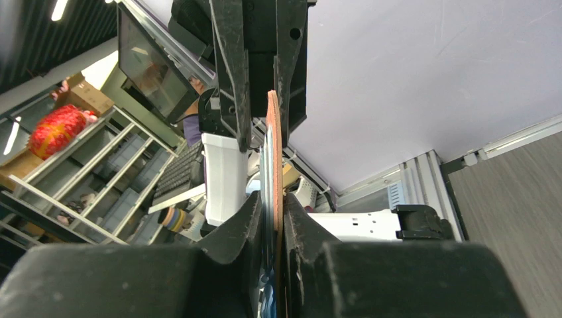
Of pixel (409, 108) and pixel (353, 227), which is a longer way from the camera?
pixel (409, 108)
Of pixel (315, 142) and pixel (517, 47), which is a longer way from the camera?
pixel (315, 142)
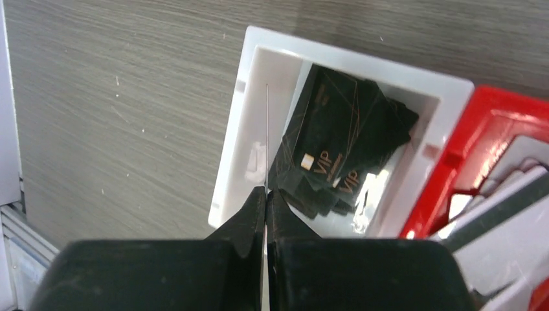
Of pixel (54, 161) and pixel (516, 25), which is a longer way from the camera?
pixel (54, 161)
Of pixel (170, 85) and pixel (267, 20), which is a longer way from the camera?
pixel (170, 85)
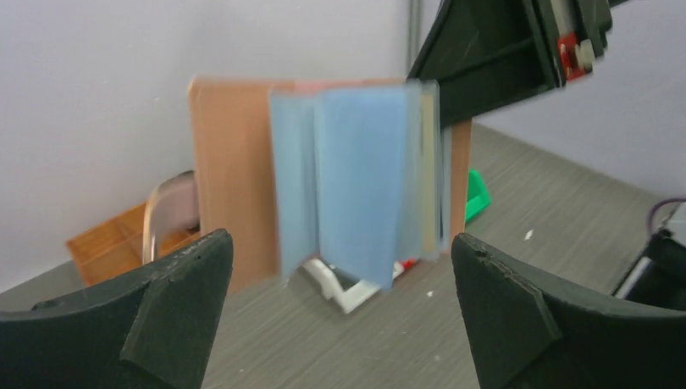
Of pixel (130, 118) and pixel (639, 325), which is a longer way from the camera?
pixel (130, 118)
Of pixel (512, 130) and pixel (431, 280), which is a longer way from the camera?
pixel (512, 130)
